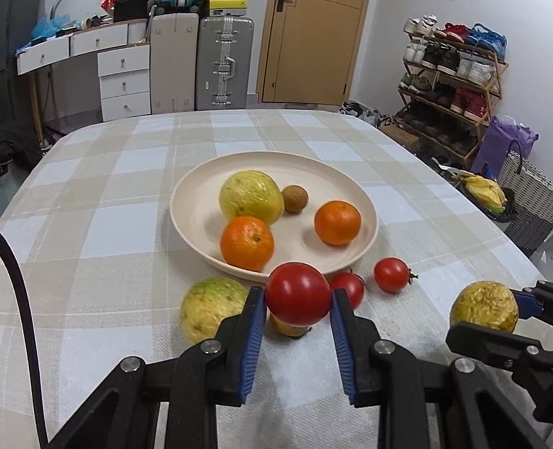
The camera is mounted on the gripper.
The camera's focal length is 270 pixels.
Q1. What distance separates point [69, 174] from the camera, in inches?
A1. Maybe 14 inches.

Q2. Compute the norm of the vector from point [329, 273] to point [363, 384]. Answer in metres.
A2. Estimated: 0.16 metres.

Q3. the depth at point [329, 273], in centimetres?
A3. The camera is 22 centimetres from point [329, 273].

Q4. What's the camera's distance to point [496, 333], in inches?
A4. Close to 3 inches.

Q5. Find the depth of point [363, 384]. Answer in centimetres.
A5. 6 centimetres.

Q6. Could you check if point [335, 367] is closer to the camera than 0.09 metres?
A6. No

